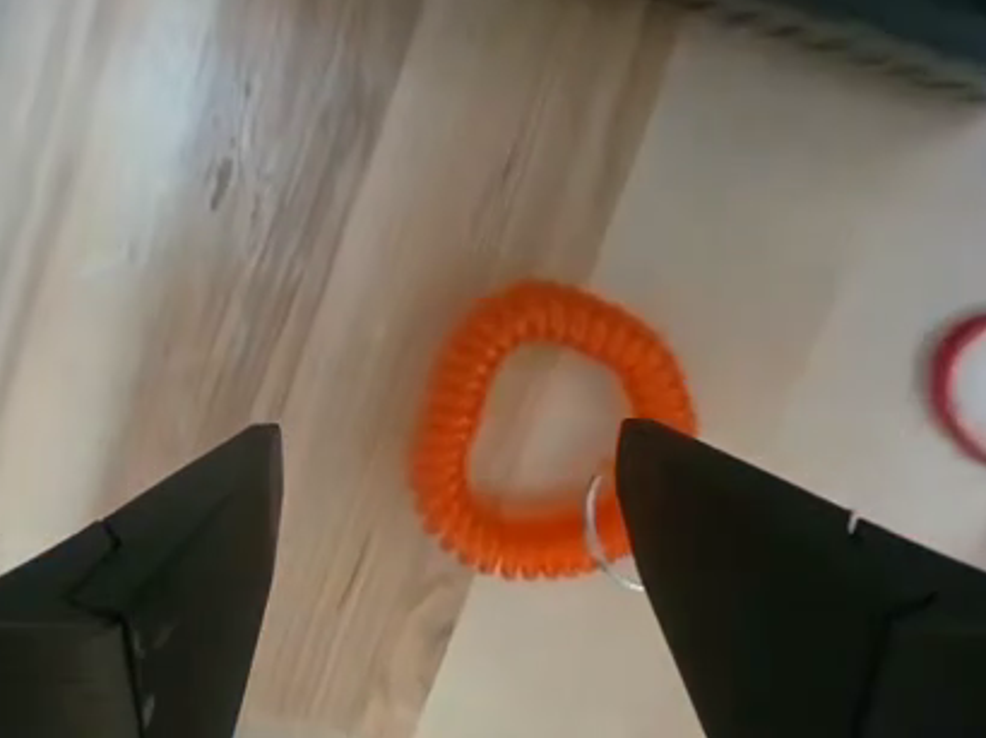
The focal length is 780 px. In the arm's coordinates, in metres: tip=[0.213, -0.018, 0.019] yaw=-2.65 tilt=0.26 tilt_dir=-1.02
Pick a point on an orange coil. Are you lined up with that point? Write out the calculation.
Orange coil: pixel (515, 544)
Spot straight below the gripper: (450, 412)
Gap right in the image ≈ 0.012 m
Gap up in the image ≈ -0.024 m
Image right, in the arm's axes = (cos(yaw), sin(yaw)) = (cos(-2.65), sin(-2.65)) = (-0.882, -0.472)
Image up, in the arm's axes = (-sin(yaw), cos(yaw)) = (0.472, -0.882)
Move = gap right × image right + gap up × image up = 0.012 × (-0.882, -0.472) + (-0.024) × (0.472, -0.882) = (-0.022, 0.016) m
Target = tip + move = (0.213, -0.018) + (-0.022, 0.016) = (0.191, -0.002) m
Distance to move = √((-0.022)² + 0.016²) = 0.027 m
Lined up (within 0.02 m)? 0.027 ≥ 0.02, so no
